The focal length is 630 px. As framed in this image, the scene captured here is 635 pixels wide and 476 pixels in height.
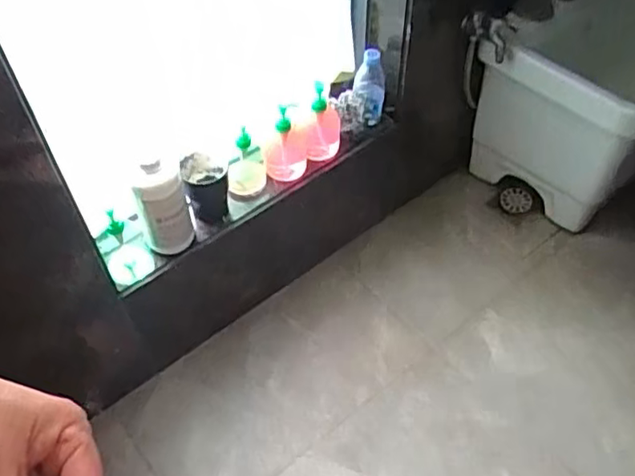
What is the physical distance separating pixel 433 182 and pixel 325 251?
15.07 inches

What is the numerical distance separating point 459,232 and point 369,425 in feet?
1.664

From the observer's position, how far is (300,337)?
136.7cm

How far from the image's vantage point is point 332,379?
129.5 cm

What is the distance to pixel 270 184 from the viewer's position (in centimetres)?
123.3

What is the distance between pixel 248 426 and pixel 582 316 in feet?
2.422

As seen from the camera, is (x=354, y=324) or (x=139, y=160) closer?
(x=139, y=160)

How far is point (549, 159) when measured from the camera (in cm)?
142.3

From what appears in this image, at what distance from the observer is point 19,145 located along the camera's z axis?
767mm

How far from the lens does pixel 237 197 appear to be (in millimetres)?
1214

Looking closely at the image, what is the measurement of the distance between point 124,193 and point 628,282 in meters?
1.117

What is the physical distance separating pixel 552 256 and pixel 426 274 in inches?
11.77

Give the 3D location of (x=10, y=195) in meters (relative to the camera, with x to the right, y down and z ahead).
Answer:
(-0.404, -0.057, 0.808)

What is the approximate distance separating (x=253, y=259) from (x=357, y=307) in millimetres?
303

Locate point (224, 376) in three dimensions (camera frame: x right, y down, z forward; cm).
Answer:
(-19.6, 29.2, 132.0)

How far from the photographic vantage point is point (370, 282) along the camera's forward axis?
1.426m

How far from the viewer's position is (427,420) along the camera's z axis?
122.0 centimetres

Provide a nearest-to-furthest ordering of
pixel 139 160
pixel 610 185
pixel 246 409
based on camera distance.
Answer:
pixel 139 160
pixel 246 409
pixel 610 185

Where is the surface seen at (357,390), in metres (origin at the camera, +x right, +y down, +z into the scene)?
(0.079, 0.308, 1.276)

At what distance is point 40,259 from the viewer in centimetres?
89.0

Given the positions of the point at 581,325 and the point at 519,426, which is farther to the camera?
the point at 581,325

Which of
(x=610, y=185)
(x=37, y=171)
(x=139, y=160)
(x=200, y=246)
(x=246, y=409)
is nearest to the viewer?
(x=37, y=171)

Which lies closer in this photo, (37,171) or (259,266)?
(37,171)
